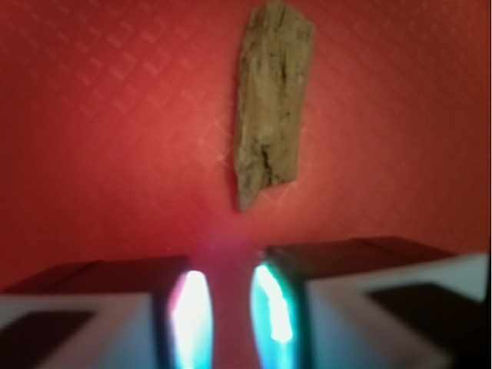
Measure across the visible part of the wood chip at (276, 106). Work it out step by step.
True size ≈ 2.1 cm
Edge pixels: (237, 102), (302, 110)
Size in the image = √((302 - 237)² + (110 - 102)²) = 65 px
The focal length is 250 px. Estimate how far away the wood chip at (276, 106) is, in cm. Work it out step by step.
Distance from the camera = focal length × true size / size in the image = 250 × 2.1 / 65 = 8.1 cm
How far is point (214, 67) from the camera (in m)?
0.083
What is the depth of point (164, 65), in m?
0.082
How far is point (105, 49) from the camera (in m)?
0.081
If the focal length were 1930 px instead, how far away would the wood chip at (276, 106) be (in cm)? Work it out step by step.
Distance from the camera = focal length × true size / size in the image = 1930 × 2.1 / 65 = 62.4 cm
